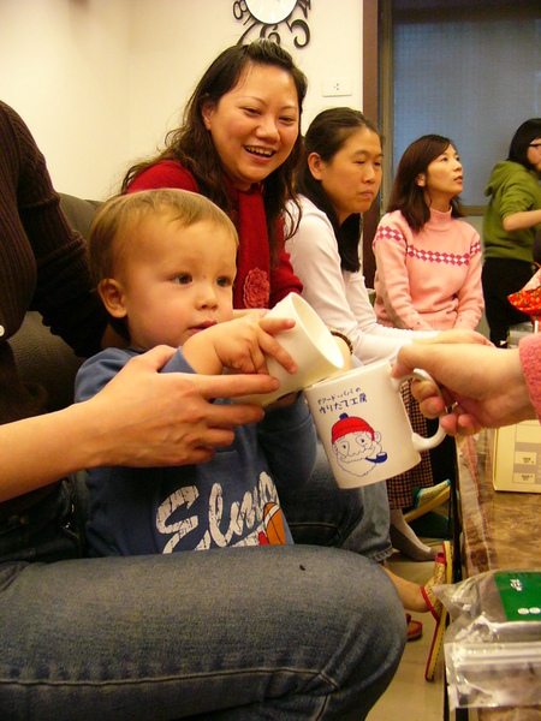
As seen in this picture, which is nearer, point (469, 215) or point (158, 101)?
point (158, 101)

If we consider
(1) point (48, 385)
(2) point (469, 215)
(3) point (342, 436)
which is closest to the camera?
(3) point (342, 436)

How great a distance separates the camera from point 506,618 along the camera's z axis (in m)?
0.63

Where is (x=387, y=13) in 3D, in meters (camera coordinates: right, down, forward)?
(0.69, -2.04, 3.92)

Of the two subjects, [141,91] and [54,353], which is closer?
[54,353]

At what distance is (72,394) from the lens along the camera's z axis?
1260 millimetres

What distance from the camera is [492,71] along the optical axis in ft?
13.1

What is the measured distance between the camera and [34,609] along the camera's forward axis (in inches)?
24.3

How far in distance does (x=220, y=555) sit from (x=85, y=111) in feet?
8.77

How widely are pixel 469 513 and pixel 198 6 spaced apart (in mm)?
3121

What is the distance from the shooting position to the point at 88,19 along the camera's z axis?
2.92 meters

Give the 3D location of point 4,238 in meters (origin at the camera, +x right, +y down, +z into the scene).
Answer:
(-0.33, -0.15, 0.82)

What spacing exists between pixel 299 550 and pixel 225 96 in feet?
3.22

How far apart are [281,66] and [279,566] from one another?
1067 mm

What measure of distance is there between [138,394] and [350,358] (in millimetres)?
601

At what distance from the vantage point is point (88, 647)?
1.97 ft

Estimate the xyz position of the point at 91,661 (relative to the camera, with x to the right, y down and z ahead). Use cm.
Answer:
(-16, 27, 60)

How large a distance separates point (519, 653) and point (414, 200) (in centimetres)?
231

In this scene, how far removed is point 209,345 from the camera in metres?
0.70

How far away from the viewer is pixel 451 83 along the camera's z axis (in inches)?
158

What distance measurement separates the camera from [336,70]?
3178 millimetres

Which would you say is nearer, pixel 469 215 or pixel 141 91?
pixel 141 91

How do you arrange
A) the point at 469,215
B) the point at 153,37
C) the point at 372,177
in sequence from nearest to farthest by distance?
the point at 372,177 → the point at 153,37 → the point at 469,215
